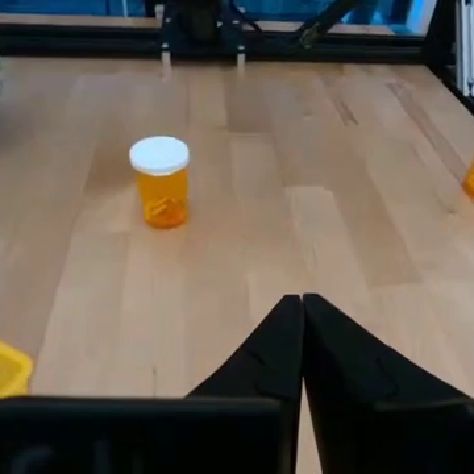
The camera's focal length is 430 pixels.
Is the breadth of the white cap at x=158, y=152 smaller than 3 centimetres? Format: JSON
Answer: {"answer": false}
